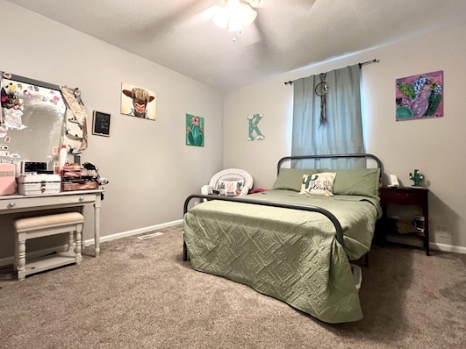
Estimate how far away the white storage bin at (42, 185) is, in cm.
189.9
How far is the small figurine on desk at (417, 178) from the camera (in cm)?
256.4
